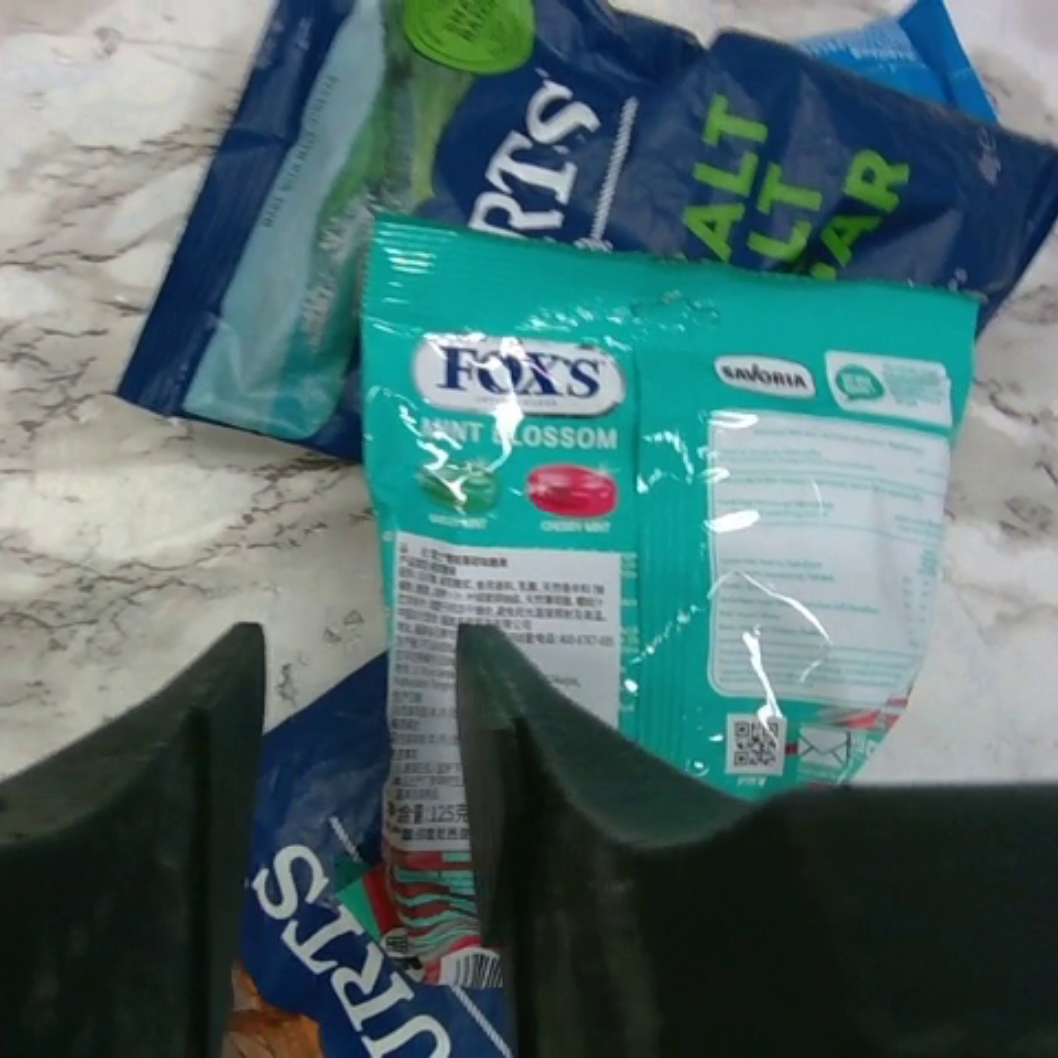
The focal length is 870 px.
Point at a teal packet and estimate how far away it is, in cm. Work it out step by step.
Pixel: (668, 472)
Edge pixels: (387, 587), (922, 659)
Apparent span = √((922 − 387)² + (659 − 587)²) = 540 px
Physical span ≈ 11.1 cm
Depth = focal length × physical span / apparent span = 870 × 11.1 / 540 = 17.9 cm
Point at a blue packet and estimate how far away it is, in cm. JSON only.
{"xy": [580, 122], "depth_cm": 18.3}
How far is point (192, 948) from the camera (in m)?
0.088
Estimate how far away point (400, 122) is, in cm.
18.2
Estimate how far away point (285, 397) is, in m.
0.192
